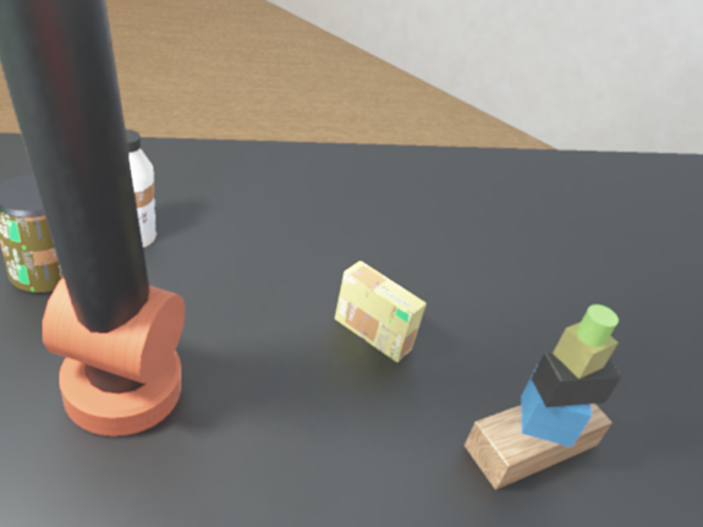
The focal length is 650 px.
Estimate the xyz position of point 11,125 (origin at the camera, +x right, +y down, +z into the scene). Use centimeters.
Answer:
(-135.6, -55.1, 260.6)

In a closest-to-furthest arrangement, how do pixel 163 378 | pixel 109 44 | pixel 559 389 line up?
pixel 109 44
pixel 559 389
pixel 163 378

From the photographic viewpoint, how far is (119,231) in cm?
46.4

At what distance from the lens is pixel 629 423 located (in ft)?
2.303

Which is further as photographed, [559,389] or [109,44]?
[559,389]

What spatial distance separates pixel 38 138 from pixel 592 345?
0.445 m

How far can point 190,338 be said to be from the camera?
0.696 meters

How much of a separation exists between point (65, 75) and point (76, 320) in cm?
23.7

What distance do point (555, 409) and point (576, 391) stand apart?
1.05 inches

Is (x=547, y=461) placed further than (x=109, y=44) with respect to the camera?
Yes

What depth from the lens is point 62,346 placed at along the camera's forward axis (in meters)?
0.543

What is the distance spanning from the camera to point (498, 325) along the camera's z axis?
31.07 inches

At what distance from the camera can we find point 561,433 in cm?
60.5

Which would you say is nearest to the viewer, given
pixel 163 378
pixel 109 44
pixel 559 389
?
pixel 109 44

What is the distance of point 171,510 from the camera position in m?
0.546

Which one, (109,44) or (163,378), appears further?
(163,378)

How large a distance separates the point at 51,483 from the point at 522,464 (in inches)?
16.28

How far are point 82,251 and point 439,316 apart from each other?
0.445m

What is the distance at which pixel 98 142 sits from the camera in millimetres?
406

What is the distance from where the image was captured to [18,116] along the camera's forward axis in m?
0.390

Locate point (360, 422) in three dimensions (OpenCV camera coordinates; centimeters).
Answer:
(0.9, 15.8, 64.7)

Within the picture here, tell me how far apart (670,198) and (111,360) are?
37.42 inches

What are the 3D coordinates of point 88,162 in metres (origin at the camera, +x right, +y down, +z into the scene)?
(-0.165, -0.064, 0.409)
